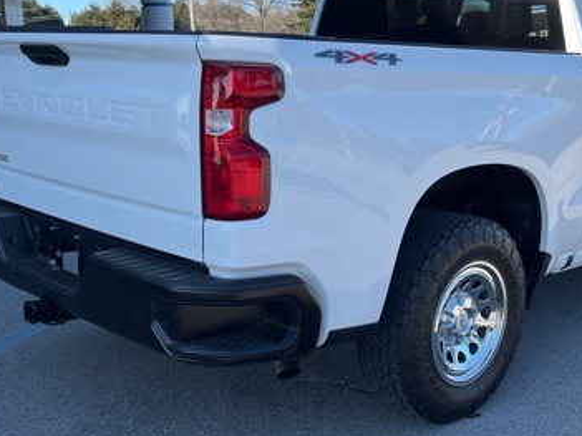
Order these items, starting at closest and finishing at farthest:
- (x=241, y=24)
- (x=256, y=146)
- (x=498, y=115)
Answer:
(x=256, y=146) → (x=498, y=115) → (x=241, y=24)

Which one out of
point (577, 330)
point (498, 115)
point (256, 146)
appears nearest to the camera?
point (256, 146)

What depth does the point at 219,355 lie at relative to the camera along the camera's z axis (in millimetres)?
2674

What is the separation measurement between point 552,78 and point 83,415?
256 cm

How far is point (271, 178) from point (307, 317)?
0.52m

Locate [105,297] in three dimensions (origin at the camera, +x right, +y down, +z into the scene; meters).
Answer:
(-0.65, 0.28, 2.91)

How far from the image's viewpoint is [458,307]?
334cm

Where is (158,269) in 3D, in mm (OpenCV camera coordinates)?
(-446, 174, 2760)

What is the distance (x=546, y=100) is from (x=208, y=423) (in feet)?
6.73

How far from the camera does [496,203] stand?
12.4 ft

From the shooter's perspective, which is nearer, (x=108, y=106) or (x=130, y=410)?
(x=108, y=106)

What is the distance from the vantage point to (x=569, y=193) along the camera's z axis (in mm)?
3671

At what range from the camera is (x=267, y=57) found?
2500 mm

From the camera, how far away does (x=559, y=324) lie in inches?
177

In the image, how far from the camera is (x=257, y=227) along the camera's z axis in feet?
8.45

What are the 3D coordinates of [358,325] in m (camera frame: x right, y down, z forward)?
(0.26, 0.40, 2.95)

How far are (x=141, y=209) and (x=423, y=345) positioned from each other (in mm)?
1197

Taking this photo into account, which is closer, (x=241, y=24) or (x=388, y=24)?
(x=388, y=24)

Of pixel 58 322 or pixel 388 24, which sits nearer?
pixel 58 322

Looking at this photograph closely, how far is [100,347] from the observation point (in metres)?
4.38

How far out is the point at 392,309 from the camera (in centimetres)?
307

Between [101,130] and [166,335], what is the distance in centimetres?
84

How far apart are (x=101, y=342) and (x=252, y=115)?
7.72 feet
